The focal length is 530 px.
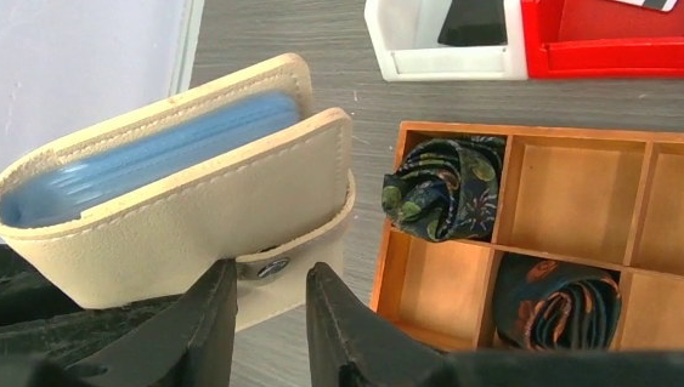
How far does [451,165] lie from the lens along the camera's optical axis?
393 millimetres

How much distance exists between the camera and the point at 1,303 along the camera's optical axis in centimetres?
13.1

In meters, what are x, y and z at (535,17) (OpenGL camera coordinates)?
(0.130, 0.119, -0.378)

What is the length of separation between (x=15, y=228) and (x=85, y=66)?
0.610 meters

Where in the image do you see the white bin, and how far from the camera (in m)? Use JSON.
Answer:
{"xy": [403, 22], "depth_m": 0.474}

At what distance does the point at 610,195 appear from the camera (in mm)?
403

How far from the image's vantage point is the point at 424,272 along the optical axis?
1.528ft

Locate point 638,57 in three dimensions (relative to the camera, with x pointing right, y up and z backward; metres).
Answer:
(0.193, 0.089, -0.371)

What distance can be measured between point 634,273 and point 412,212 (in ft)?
0.515

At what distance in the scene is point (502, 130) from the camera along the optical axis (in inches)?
15.80

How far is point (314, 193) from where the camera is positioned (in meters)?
0.131

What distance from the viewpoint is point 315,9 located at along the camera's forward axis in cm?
55.8

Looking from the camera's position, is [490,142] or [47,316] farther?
[490,142]

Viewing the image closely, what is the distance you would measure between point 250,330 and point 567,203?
1.102 ft

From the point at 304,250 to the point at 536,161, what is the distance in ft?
1.077

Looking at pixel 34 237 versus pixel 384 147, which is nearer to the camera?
pixel 34 237

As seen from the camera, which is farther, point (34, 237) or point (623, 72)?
point (623, 72)

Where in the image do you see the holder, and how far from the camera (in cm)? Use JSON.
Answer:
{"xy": [185, 192], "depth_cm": 10.7}

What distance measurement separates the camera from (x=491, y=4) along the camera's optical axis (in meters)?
0.459
